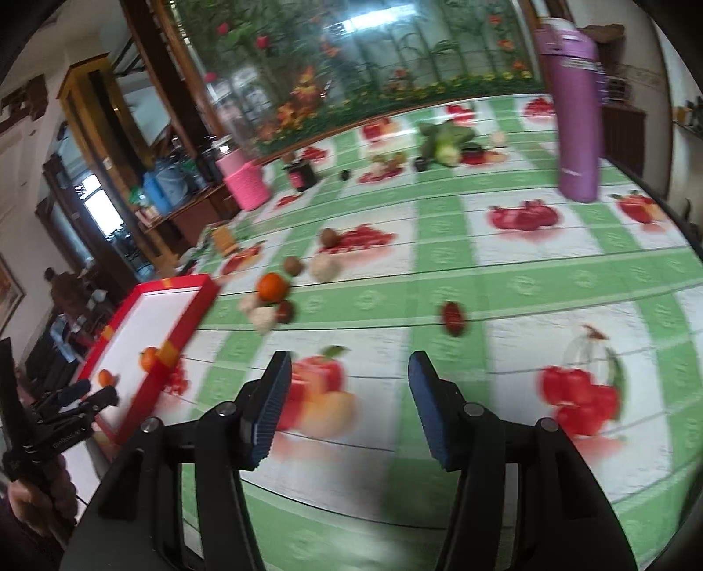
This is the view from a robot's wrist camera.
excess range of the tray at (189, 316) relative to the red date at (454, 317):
5 inches
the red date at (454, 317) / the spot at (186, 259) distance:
85 inches
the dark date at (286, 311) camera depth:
10 inches
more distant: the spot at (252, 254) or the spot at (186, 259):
The spot at (186, 259)
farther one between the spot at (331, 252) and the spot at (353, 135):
The spot at (353, 135)
